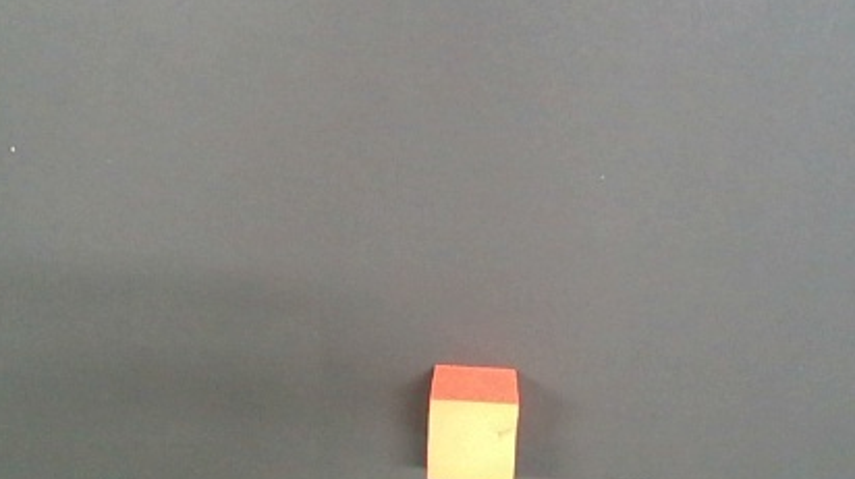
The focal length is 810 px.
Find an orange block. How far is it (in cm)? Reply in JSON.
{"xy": [474, 399], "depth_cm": 56.6}
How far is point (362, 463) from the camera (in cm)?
63.1
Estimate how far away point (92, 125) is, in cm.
58.7
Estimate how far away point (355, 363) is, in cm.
61.2
